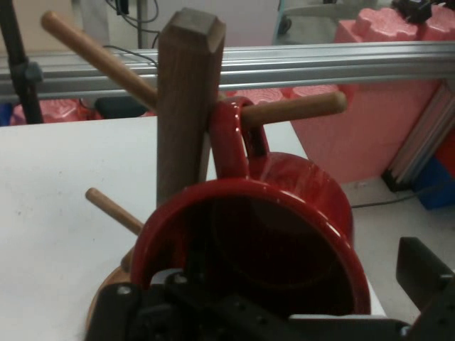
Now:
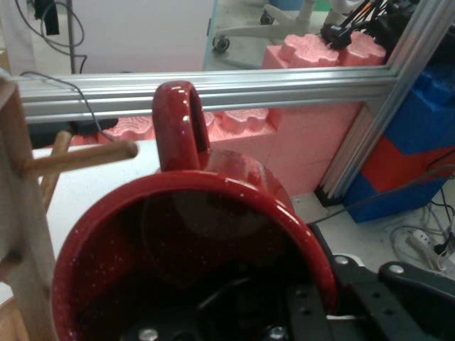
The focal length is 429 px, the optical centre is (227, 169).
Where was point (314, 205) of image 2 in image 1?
[381, 189]
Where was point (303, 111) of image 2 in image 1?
[376, 88]
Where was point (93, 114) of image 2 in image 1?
hidden
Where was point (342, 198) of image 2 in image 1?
[412, 183]
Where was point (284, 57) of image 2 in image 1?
[358, 32]
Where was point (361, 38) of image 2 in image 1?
[442, 11]
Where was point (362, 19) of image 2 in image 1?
out of view
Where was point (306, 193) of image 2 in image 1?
[373, 177]
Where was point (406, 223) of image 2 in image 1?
out of view
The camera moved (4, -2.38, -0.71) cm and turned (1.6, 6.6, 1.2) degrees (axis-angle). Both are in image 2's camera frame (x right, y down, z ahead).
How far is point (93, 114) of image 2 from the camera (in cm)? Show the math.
In image 1: hidden, so can't triangulate
Estimated depth ≈ 77.9 cm
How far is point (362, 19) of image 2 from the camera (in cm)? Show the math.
In image 1: out of view, so can't triangulate
Estimated depth ≈ 119.0 cm
